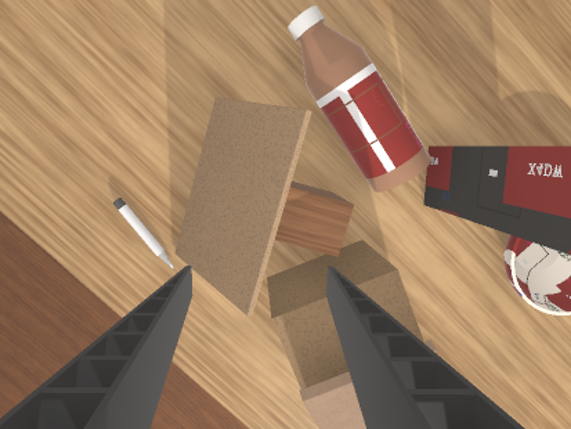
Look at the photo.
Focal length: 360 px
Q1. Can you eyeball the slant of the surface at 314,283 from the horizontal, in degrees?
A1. 90°.

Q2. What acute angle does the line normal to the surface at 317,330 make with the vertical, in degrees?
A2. 0°.

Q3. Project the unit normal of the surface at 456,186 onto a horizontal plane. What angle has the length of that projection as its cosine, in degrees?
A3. 0°.

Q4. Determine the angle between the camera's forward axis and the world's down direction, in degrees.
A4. 12°.

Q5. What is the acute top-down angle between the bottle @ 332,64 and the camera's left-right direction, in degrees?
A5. 56°.

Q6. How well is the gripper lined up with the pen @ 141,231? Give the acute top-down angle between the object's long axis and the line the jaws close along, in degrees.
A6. 52°.

